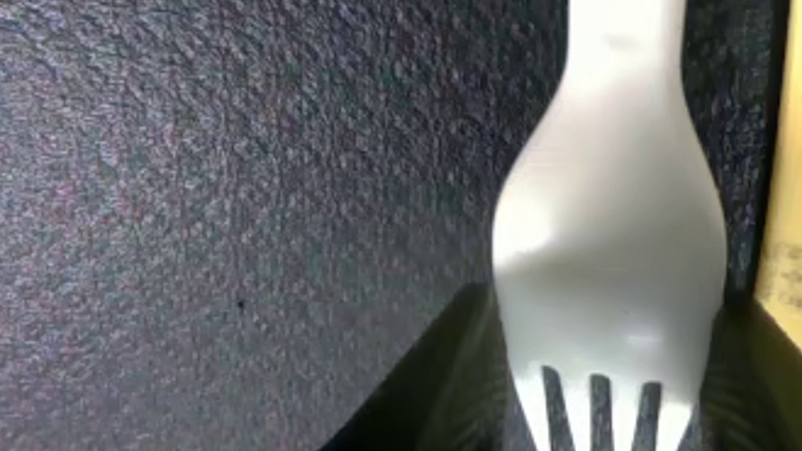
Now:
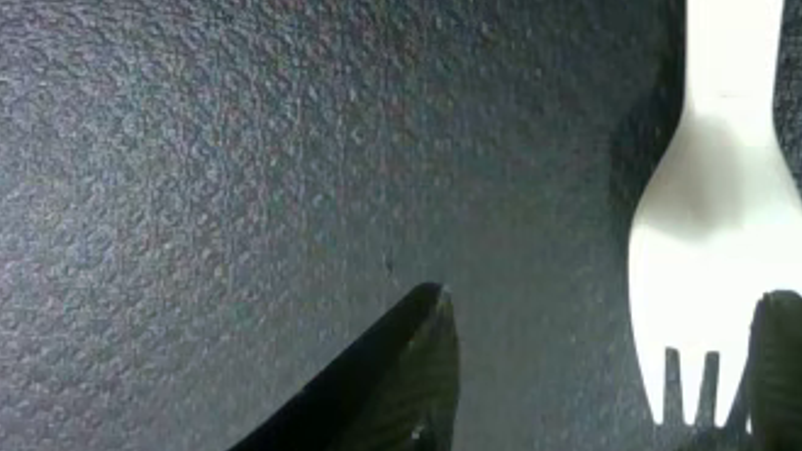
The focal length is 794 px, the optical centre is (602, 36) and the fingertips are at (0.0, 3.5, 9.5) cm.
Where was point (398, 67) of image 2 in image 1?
[238, 57]
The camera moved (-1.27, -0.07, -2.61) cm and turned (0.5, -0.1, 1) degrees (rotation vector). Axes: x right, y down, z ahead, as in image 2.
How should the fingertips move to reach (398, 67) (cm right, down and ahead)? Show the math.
In image 1: (238, 57)
Lens distortion: small
With the camera's turn undone = (238, 57) rotated by (-0.5, 0.1, -1) degrees = (240, 70)
Disparity in x = 240 - 398 = -158 px
Pixels from centre = 240 - 602 = -362 px
Depth = (focal length * move right - pixels from centre * move ahead) / disparity = (794 * (-1.27) - (-362) * (-2.61)) / (-158) = (-1008.38 - 944.82) / (-158) = -1953.2 / (-158) = 12.4 cm
Right of the camera = (x - centre x) * depth / focal length = (398 - 602) * 12.4 / 794 = -3.2 cm
Down from the camera = (y - centre y) * depth / focal length = (67 - 36) * 12.4 / 794 = 0.5 cm
From the fingertips = (right, down, depth) - fingertips = (-3.2, 0.5, 12.4) - (0.0, 3.5, 9.5) = (-3.2, -3.0, 2.9) cm
Between the fingers? no
